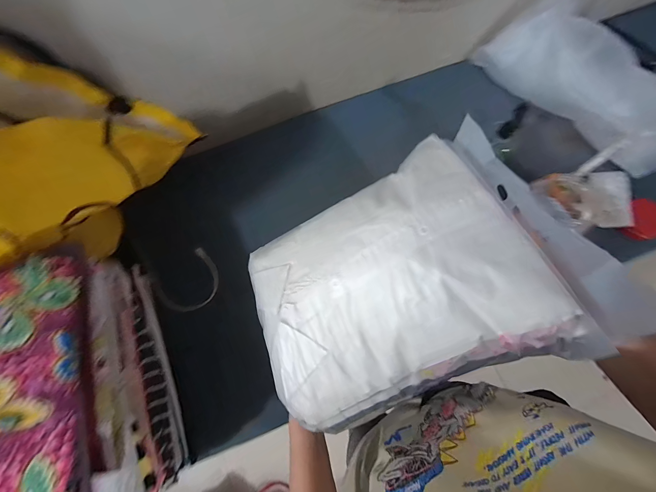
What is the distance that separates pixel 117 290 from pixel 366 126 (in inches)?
25.14

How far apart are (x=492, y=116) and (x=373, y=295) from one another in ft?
2.34

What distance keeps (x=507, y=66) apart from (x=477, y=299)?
68.4cm

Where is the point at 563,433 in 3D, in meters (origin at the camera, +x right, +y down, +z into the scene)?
(0.187, 0.149, 0.235)

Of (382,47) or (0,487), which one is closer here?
(0,487)

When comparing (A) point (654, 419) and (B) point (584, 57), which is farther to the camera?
(B) point (584, 57)

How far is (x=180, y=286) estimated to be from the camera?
63.8 cm

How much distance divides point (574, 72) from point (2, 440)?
1057 mm

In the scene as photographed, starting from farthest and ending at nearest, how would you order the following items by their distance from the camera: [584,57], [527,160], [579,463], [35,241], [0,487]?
[527,160], [584,57], [35,241], [0,487], [579,463]

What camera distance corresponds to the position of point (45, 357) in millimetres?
354

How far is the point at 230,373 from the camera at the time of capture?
2.137 ft

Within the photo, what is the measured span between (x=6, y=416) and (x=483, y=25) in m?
1.05

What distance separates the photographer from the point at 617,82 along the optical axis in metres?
0.60

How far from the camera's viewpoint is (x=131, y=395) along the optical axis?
17.40 inches

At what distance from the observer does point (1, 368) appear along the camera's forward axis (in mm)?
335

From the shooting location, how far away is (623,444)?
0.693 ft

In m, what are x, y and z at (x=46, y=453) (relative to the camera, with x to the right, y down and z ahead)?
(-0.304, 0.223, 0.319)

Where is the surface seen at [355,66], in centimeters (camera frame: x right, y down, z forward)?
(6.0, -39.5, 65.2)

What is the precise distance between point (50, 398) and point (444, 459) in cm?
43.0

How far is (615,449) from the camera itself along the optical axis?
0.687 ft

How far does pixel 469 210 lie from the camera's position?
0.972 feet

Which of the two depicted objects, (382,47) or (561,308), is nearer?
(561,308)

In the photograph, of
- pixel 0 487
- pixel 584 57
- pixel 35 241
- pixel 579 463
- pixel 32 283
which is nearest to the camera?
pixel 579 463
